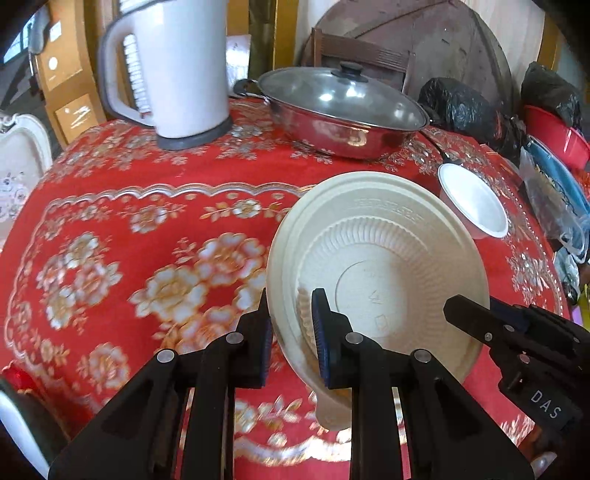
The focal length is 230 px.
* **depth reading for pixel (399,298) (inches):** 6.0
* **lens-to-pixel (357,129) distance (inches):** 9.1
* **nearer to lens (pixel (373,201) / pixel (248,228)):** pixel (373,201)
